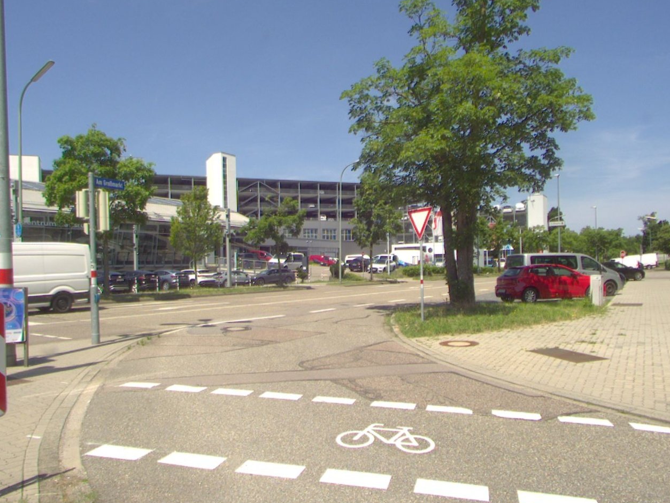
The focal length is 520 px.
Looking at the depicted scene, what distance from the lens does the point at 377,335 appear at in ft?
41.0

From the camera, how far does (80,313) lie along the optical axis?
726 inches

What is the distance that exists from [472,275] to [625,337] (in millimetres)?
5433

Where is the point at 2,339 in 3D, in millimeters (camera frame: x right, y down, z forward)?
(-2246, 570, 3432)

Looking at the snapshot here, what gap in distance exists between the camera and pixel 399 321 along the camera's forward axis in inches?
558

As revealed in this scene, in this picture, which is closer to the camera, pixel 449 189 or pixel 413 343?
pixel 413 343

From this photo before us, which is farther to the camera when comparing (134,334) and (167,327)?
(167,327)

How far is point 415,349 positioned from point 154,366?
492 cm

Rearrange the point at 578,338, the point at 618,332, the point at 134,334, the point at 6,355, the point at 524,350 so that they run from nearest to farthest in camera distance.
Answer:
1. the point at 6,355
2. the point at 524,350
3. the point at 578,338
4. the point at 618,332
5. the point at 134,334

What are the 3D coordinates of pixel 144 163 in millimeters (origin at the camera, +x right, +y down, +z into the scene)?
(-8982, -3969, 24562)

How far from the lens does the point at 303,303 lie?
921 inches

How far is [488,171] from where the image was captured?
13.5m

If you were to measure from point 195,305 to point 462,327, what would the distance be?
1334 cm

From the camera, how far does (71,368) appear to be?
8104mm

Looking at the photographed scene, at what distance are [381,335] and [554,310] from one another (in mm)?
5278

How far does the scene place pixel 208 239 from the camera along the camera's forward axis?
1395 inches

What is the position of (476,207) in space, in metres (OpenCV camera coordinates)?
(4.20, -1.26, 15.90)

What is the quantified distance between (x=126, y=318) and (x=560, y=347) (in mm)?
12851

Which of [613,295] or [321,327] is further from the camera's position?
[613,295]

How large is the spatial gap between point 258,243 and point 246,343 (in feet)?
76.6

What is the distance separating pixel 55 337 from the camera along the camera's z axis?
11.9 meters

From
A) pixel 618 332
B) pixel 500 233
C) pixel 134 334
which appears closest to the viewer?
pixel 618 332

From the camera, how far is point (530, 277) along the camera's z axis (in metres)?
19.6
